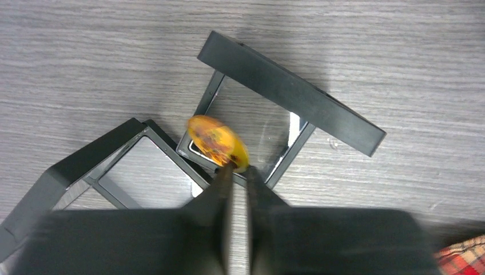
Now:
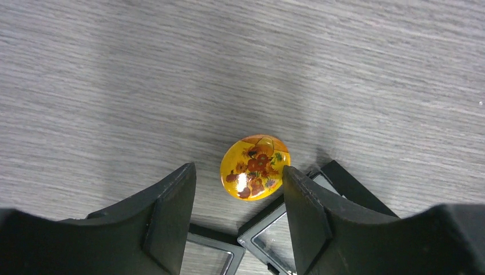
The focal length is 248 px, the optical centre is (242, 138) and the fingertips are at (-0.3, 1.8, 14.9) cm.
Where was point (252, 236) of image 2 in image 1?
[189, 143]
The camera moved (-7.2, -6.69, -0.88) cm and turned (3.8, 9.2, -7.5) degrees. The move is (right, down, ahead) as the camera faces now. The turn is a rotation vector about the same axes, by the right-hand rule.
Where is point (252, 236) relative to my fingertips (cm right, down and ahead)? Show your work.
Match in image 1: (189, 143)
Lens distortion: small
Without the rotation = (189, 143) rotated by (-3.8, -9.2, 7.5) degrees = (144, 150)
Parallax in x = 144 - 252 = -108 px
Pixels from centre = 144 - 242 = -98 px
Depth = (focal length × move right - pixels from centre × move ahead) / parallax = (248 × (-7.2) - (-98) × (-0.88)) / (-108) = (-1785.6 - 86.24) / (-108) = -1871.84 / (-108) = 17.3 cm
Right of the camera = (x - centre x) × depth / focal length = (252 - 242) × 17.3 / 248 = 0.7 cm
Down from the camera = (y - centre y) × depth / focal length = (236 - 138) × 17.3 / 248 = 6.8 cm
From the fingertips = (right, down, depth) - fingertips = (0.7, 6.8, 17.3) - (-0.3, 1.8, 14.9) = (1.0, 5.0, 2.4) cm
Is that point where the fingertips would close? no
